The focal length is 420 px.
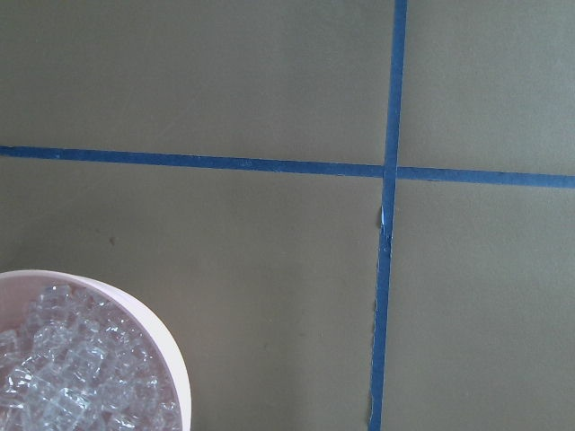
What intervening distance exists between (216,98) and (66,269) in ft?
0.656

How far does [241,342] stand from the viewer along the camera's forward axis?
35.0 centimetres

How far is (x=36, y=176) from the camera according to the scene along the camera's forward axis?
37.0 cm

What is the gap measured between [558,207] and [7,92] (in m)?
0.488

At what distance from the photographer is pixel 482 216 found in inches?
13.44

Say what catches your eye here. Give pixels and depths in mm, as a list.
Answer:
- ice (62, 382): 312 mm

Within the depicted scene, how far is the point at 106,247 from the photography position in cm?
36.3

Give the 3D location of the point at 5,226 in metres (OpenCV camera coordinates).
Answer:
(-0.253, 0.011, 0.370)

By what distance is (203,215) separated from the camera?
1.174ft

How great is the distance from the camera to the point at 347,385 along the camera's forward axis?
343 mm

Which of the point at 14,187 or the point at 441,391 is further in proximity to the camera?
the point at 14,187

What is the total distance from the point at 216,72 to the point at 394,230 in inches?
8.08

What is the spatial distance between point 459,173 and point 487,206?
0.035 metres

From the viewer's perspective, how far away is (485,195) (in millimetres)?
342

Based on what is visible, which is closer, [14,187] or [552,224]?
[552,224]

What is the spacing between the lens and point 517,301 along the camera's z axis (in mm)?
337

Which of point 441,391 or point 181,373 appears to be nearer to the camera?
point 181,373

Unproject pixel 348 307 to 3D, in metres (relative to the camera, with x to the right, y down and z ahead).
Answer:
(0.049, 0.078, 0.345)
